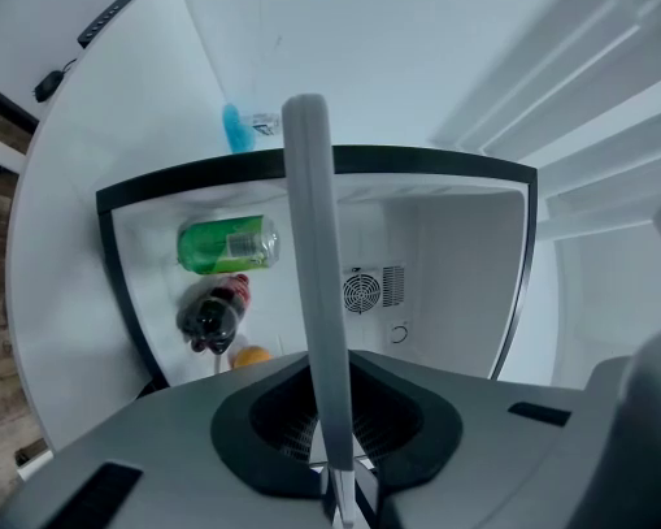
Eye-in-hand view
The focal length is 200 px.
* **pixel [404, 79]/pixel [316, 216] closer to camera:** pixel [316, 216]
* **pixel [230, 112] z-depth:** 445 mm
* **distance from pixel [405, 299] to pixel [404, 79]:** 658 mm
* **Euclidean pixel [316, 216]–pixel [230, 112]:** 645 mm
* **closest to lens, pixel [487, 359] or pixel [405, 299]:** pixel [487, 359]
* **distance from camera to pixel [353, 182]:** 135 mm
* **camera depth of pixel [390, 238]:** 364 mm
